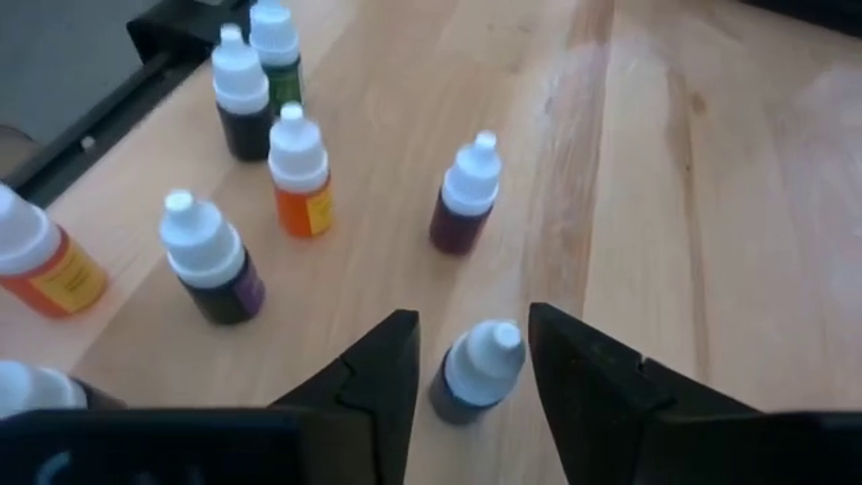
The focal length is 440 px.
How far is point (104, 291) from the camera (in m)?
0.132
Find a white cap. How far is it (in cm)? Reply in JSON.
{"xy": [486, 357], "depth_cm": 9.7}
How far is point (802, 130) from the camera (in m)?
0.242
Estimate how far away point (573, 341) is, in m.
0.081
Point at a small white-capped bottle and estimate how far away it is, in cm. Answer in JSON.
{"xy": [298, 150], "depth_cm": 12.5}
